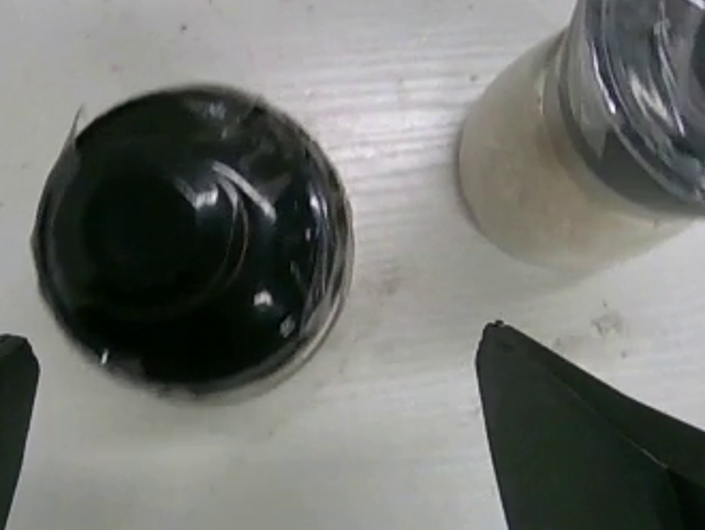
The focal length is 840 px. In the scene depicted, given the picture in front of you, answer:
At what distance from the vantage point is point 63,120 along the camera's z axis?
256 mm

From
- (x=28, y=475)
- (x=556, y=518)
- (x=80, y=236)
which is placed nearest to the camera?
(x=556, y=518)

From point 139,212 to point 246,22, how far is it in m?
0.147

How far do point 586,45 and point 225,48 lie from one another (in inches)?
6.00

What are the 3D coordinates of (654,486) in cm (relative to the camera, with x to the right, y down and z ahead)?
(2.8, 2.1, 8.2)

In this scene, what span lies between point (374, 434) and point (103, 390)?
0.272 feet

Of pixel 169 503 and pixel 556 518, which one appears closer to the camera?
pixel 556 518

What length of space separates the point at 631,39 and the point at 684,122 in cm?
1.5

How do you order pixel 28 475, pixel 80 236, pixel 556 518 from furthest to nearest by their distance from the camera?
pixel 28 475 → pixel 80 236 → pixel 556 518

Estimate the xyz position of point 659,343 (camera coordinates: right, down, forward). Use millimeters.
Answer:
(90, 23, 258)

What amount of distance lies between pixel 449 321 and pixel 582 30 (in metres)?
0.135

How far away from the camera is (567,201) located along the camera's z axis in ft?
0.652

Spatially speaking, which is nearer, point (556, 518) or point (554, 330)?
point (556, 518)

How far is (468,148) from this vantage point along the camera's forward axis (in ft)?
0.786

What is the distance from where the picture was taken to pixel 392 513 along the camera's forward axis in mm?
252

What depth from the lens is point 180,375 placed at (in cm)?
14.2

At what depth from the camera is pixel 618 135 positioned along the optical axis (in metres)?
0.131

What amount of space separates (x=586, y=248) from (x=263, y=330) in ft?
0.357

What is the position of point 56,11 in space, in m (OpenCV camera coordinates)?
(-0.094, -0.080, 0.257)

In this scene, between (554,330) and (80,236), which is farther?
(554,330)

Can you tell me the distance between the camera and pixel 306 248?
14.7cm

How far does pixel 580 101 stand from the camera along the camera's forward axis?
0.141 meters

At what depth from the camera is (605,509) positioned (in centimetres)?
9.3
